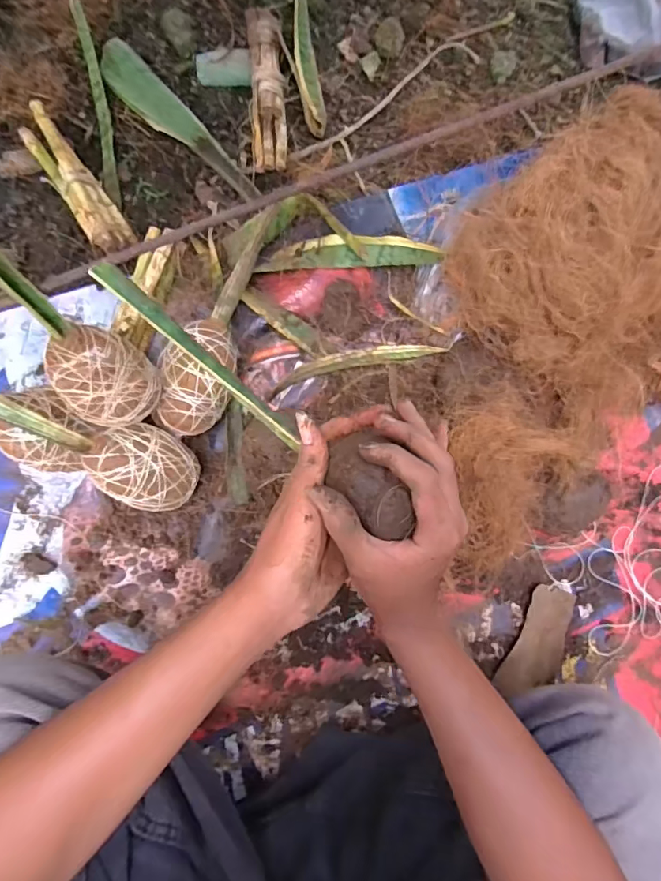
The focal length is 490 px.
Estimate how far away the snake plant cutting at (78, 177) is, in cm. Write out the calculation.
Edge pixels: (28, 104), (128, 247)
Physical size ≈ 16.2 cm
Size in pixels = √((128 − 28)² + (247 − 104)²) = 174 px
Distance = focal length × physical size / size in pixels = 490 × 16.2 / 174 = 45.6 cm
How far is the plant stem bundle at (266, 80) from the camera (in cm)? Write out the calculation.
Edge pixels: (263, 8), (271, 171)
Physical size ≈ 15.6 cm
Size in pixels = √((271 − 263)² + (171 − 8)²) = 163 px
Distance = focal length × physical size / size in pixels = 490 × 15.6 / 163 = 46.9 cm
